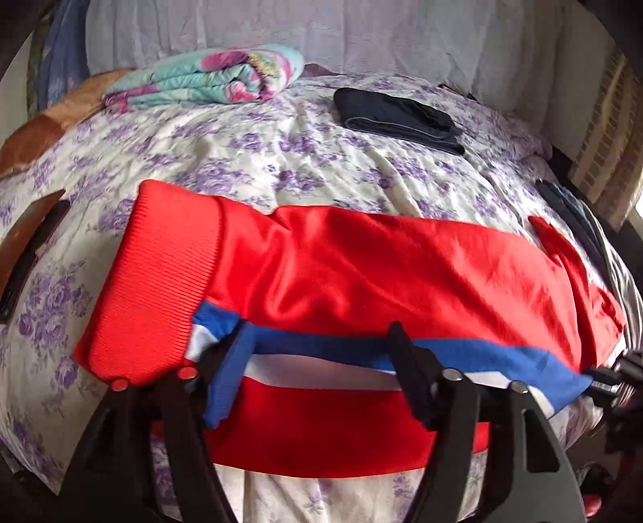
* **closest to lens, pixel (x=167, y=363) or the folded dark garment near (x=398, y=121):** pixel (x=167, y=363)
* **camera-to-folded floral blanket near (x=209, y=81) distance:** 0.345 meters
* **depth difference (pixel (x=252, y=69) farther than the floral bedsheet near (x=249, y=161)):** 0.124 meters
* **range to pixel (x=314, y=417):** 0.087 meters
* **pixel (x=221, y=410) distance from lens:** 0.065 meters
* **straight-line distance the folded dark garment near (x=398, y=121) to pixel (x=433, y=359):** 0.455 meters
